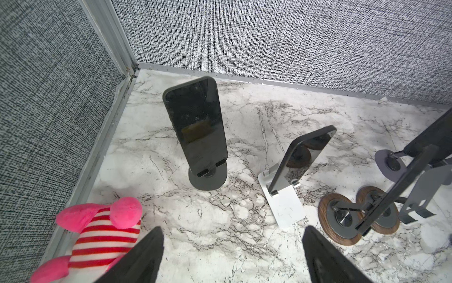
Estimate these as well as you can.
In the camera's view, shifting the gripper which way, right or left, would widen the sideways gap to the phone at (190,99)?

Right

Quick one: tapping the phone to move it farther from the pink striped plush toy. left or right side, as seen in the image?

Left

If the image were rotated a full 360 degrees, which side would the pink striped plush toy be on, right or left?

Left

